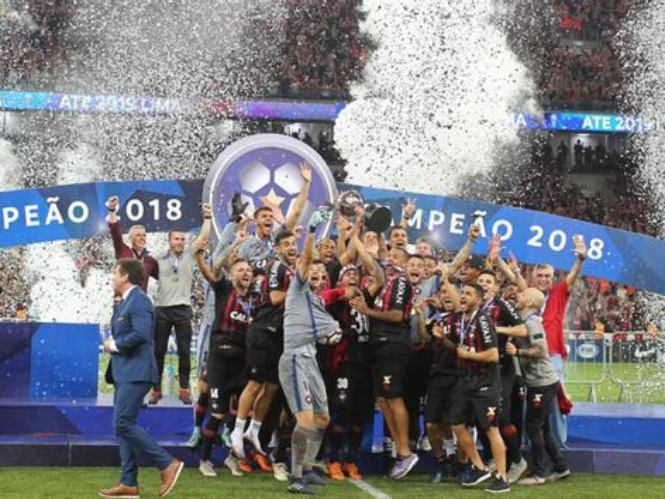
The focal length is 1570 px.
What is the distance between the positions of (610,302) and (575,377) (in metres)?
12.0

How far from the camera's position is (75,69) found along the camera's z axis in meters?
41.9

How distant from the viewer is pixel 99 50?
42211mm

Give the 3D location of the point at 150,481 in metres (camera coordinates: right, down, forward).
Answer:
(-1.43, 1.82, 12.33)

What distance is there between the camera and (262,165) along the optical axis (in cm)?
1535

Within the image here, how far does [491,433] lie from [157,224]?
479cm

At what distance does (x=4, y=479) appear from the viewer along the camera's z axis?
1185 centimetres

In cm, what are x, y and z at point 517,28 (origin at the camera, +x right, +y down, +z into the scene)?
(516, -615, 4394)

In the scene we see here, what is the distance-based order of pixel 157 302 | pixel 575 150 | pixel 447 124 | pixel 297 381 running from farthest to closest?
pixel 575 150
pixel 447 124
pixel 157 302
pixel 297 381

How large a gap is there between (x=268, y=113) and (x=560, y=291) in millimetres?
27879

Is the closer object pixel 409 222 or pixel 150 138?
pixel 409 222

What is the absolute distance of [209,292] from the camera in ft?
44.0

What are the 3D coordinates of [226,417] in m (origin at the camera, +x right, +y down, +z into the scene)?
(-0.86, 1.36, 12.69)

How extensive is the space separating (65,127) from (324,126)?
694 cm

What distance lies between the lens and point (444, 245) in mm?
16171

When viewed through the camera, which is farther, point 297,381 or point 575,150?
point 575,150

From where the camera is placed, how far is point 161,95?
40608 millimetres

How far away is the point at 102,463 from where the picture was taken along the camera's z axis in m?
12.9

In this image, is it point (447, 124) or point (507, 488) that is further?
point (447, 124)

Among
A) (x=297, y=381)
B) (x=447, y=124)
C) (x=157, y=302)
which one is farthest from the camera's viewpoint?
(x=447, y=124)

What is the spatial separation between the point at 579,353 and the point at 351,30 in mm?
21562

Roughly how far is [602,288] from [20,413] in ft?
79.2

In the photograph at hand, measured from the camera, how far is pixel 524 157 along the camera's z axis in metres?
42.9
